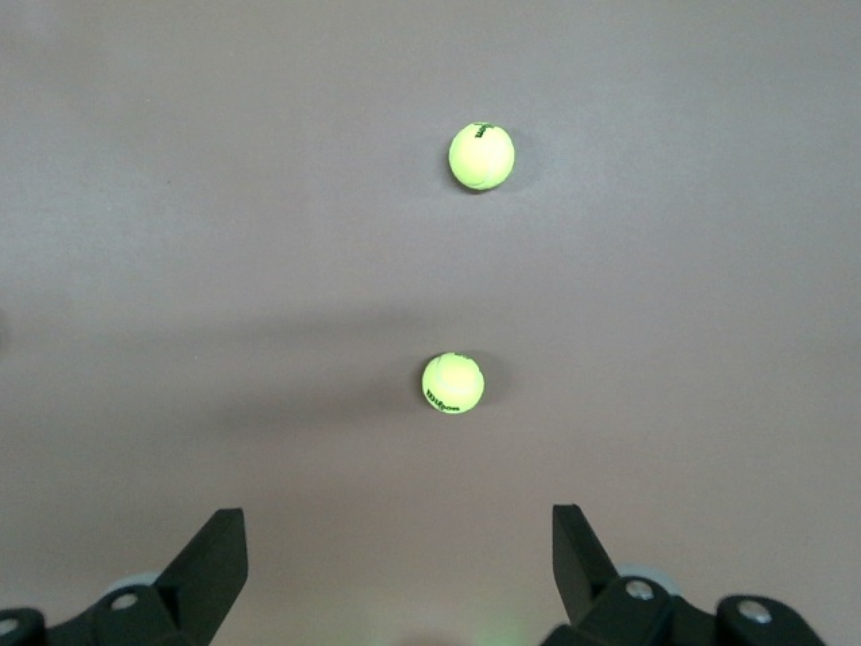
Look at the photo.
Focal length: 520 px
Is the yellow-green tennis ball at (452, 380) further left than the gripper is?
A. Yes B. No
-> B
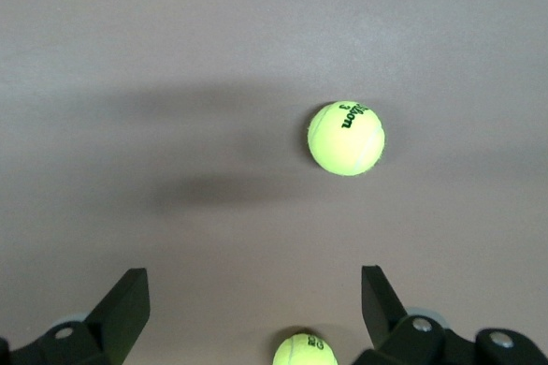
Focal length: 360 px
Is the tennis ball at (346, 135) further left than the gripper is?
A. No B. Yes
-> A
